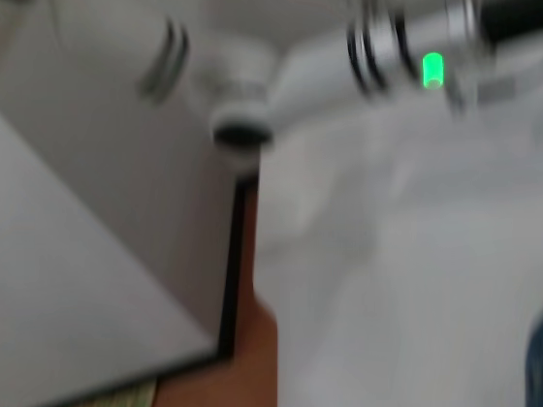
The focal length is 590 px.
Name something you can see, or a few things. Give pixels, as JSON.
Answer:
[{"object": "pale panel", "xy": [70, 257]}, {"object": "brown floor", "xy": [244, 373]}]

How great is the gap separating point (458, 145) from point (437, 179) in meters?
0.040

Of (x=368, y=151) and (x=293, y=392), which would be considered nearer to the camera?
(x=293, y=392)

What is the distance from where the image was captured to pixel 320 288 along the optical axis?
0.434 metres

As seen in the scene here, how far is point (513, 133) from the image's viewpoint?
0.456 m

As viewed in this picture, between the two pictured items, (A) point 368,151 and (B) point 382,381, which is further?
(A) point 368,151

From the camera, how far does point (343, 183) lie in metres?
0.509

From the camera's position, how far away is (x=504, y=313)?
0.348 meters

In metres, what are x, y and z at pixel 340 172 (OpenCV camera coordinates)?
(0.062, -0.028, 0.523)

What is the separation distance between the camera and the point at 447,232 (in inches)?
16.27

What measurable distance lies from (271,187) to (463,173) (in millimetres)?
185

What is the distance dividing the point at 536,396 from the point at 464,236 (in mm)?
125

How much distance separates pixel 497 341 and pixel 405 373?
56 millimetres

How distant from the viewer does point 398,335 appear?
37.2 centimetres

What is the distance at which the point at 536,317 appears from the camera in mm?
336

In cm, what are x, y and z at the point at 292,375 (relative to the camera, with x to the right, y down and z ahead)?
(1.4, 11.4, 39.1)

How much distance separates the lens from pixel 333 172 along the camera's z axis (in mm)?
529
